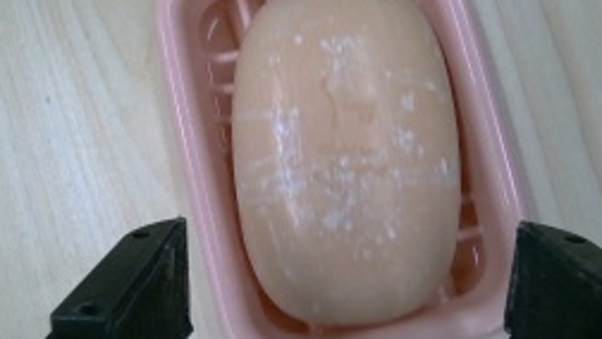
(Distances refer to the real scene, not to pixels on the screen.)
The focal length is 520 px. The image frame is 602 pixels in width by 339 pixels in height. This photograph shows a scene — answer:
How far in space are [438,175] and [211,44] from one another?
7.2 centimetres

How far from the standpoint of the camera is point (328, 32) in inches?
5.25

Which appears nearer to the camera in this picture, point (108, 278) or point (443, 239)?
point (108, 278)

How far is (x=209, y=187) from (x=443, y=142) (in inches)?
2.42

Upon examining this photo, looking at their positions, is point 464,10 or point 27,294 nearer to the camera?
point 464,10

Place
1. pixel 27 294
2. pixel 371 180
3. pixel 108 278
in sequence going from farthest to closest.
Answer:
pixel 27 294 → pixel 371 180 → pixel 108 278

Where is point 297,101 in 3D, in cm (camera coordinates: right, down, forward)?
(-0.1, -1.7, 13.0)

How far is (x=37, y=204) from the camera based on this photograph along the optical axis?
0.17 metres

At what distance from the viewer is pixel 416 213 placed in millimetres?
125

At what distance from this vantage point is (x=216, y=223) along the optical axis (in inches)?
5.39

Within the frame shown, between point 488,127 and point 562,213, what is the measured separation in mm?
51

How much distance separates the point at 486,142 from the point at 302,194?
0.05m

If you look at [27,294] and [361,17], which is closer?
[361,17]

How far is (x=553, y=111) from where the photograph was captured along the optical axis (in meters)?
0.17

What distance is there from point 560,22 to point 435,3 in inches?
2.27

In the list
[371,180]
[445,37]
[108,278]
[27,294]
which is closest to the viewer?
[108,278]

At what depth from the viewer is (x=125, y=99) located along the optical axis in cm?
17.9

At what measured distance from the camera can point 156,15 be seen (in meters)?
0.15

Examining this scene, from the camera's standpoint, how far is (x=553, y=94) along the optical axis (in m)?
0.17

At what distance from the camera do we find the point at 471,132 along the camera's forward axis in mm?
143

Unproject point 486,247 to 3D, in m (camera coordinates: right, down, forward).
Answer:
(0.052, 0.022, 0.144)

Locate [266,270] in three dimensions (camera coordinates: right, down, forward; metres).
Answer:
(-0.009, 0.026, 0.131)

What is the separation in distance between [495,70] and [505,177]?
54 mm
